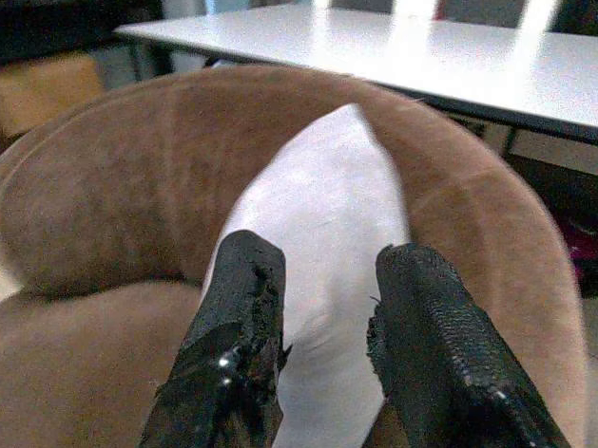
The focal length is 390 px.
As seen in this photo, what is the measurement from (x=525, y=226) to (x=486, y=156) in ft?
0.341

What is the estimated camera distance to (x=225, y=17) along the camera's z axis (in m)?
1.038

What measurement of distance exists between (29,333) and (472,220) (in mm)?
653

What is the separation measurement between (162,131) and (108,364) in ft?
1.178

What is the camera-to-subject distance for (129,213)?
2.114 ft

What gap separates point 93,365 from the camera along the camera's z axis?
55.1 centimetres

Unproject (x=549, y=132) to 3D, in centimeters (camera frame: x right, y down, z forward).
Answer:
(32.3, -11.8, 49.4)

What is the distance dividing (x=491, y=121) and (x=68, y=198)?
2.109 feet

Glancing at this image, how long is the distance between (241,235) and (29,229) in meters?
0.657

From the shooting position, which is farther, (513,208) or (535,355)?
(513,208)

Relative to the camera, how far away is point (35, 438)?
47.1 cm

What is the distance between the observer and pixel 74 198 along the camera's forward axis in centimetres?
61.6

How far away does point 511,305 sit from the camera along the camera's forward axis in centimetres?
31.8

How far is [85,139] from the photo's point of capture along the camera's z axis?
61.2 cm

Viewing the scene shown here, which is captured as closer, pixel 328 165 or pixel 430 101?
pixel 328 165

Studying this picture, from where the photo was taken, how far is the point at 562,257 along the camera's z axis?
346 millimetres

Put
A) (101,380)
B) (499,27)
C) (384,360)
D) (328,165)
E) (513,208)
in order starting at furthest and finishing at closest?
(499,27), (101,380), (513,208), (328,165), (384,360)

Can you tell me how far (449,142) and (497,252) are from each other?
15.2cm

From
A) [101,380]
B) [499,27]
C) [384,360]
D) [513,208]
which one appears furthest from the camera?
[499,27]

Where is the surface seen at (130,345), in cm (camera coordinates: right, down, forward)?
(-25.3, 18.4, 58.3)

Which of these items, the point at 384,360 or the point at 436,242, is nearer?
the point at 384,360

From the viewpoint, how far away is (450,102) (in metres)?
0.543

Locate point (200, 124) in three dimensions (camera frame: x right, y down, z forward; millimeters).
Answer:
(-154, -154, 603)
